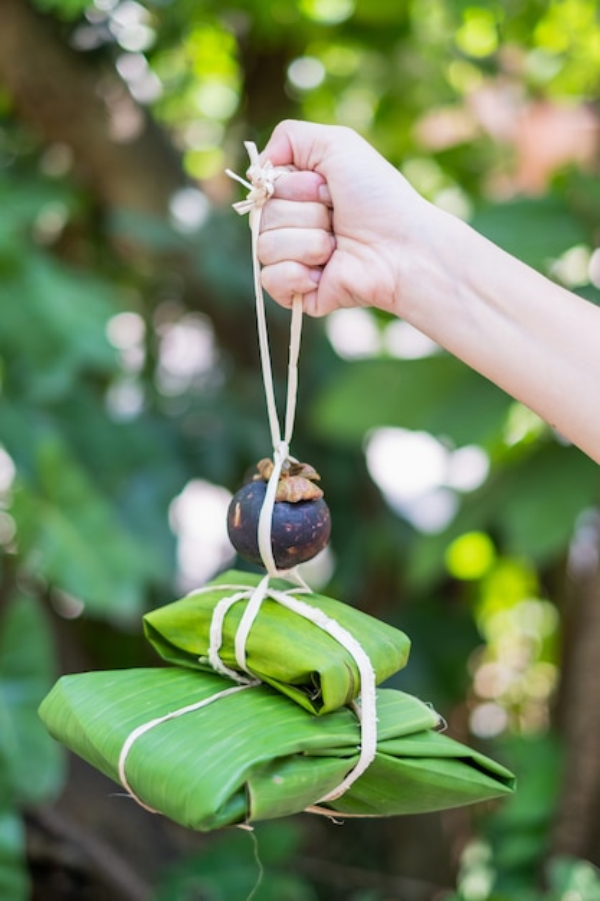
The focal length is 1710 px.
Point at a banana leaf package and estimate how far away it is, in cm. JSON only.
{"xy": [265, 714], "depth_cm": 77.3}
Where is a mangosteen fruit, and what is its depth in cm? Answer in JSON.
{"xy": [287, 518], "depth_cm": 78.5}
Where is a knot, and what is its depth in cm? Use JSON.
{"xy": [255, 182], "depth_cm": 83.7}
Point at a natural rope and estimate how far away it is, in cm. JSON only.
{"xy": [262, 590], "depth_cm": 80.7}
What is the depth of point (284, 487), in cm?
79.4
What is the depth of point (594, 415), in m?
0.807
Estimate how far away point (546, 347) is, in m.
0.808
